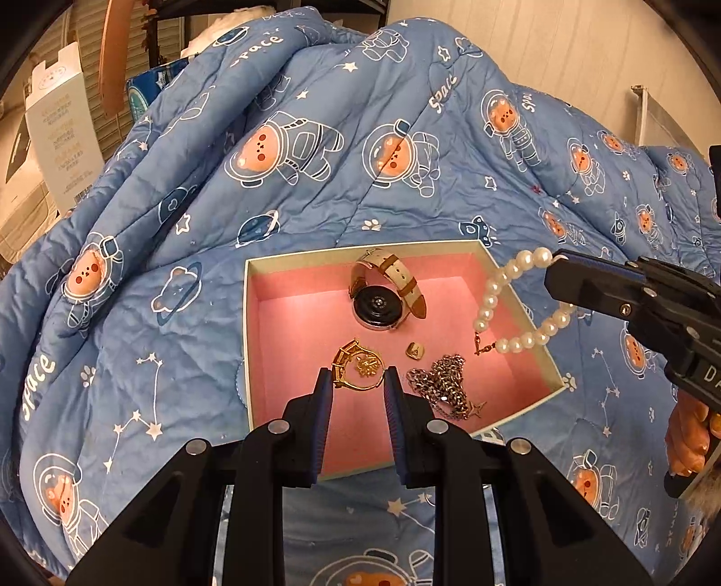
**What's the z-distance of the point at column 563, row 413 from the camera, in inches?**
I'd estimate 7.3 in.

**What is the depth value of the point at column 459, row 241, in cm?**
Approximately 22.3 cm.

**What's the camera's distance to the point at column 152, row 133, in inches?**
Approximately 8.5 in.

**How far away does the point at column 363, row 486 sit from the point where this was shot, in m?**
Around 0.146 m.

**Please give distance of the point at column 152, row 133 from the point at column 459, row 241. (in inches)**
~14.6 in

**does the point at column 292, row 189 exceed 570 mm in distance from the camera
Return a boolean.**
False

